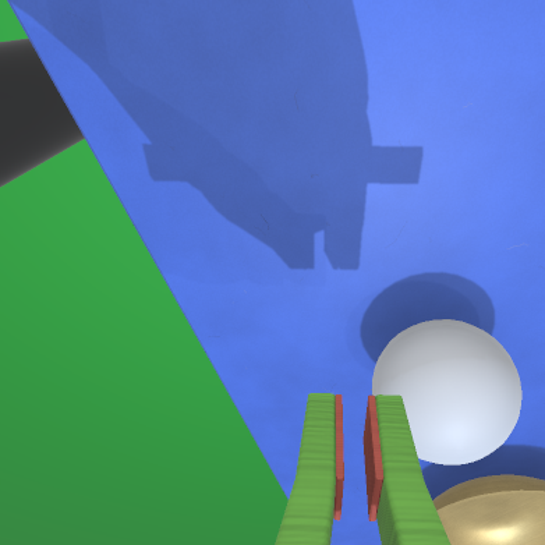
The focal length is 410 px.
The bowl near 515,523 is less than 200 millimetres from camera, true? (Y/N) N
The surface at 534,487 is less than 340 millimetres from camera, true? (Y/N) Y
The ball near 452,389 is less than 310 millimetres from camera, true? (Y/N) Y
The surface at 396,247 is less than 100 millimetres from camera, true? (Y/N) N
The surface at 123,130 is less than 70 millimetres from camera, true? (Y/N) N
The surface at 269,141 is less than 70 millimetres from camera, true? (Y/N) N
